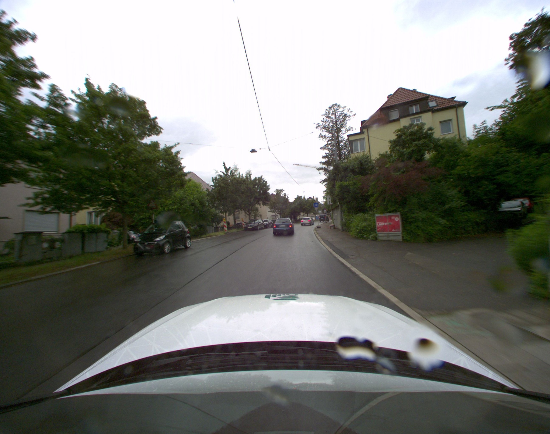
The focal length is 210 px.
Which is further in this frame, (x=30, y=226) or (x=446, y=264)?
(x=30, y=226)

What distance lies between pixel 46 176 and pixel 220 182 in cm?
1467

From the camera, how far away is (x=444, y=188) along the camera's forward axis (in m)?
10.6

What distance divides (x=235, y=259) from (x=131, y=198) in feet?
21.1

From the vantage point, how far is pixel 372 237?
10625 millimetres

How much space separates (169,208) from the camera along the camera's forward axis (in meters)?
20.0

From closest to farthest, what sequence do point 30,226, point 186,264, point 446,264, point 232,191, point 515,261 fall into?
point 515,261 < point 446,264 < point 186,264 < point 30,226 < point 232,191

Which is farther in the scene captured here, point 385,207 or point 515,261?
point 385,207

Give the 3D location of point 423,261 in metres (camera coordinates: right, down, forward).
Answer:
(4.25, 1.32, 6.06)

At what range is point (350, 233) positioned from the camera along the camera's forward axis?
548 inches

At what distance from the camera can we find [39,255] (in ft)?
32.0

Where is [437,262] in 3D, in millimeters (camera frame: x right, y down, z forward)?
(4461, 1314, 5806)

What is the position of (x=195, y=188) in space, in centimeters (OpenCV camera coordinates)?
(-941, -308, 2314)

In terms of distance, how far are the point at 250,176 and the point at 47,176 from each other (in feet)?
80.1

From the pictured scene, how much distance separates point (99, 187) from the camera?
8936mm

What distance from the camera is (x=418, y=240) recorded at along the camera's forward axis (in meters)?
9.57

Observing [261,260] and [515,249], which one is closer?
[515,249]

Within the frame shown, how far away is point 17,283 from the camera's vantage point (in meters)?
5.47

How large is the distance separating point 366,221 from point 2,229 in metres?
21.1

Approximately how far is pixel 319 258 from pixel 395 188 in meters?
5.33

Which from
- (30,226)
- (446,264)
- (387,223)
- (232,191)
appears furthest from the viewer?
(232,191)

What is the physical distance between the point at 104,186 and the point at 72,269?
3.75m

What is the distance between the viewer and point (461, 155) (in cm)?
1227
